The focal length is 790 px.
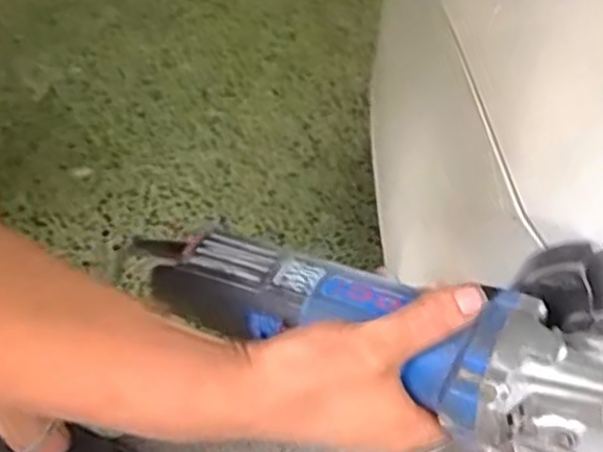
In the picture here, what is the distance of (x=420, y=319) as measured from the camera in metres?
0.37

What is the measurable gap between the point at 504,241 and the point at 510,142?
65 millimetres

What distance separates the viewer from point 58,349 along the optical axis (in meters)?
0.35

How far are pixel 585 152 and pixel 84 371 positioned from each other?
0.982 feet

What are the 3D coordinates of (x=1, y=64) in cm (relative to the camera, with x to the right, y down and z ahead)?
(-58.6, -31.4, 174.3)

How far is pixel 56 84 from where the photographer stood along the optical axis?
1.69m

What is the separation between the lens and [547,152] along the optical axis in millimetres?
484

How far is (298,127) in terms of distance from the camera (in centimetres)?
154.5

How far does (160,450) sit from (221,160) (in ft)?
1.99

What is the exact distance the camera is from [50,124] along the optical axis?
161.2 centimetres

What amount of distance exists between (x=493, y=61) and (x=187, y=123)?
1.09 m

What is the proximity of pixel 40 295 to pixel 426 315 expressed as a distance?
17.3 cm

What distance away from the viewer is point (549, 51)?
19.25 inches

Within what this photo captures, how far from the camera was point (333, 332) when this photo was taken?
1.210 feet

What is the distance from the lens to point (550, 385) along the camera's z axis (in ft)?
1.18

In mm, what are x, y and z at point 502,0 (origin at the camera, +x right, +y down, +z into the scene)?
(136, -149, 533)

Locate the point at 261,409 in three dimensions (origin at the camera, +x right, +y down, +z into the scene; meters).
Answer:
(-0.018, 0.089, 0.379)
